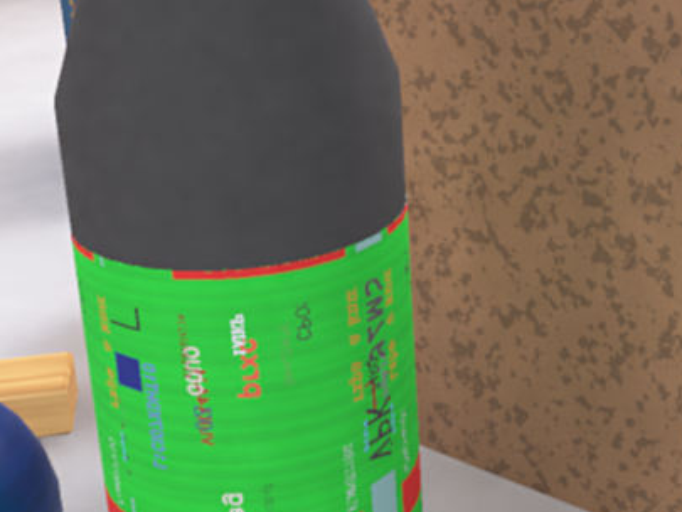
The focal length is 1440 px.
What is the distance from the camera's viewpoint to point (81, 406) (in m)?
0.444

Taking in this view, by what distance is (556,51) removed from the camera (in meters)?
0.330

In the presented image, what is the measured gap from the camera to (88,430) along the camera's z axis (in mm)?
430

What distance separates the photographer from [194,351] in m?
0.239

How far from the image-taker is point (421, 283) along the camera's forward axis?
386 mm

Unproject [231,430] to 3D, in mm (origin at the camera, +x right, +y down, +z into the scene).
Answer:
(-18, 29, 244)

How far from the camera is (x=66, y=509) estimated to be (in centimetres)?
39.0

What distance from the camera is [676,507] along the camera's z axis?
0.348 m

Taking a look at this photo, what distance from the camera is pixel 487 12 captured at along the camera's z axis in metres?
0.341

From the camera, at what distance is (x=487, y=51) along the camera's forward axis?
1.130 feet
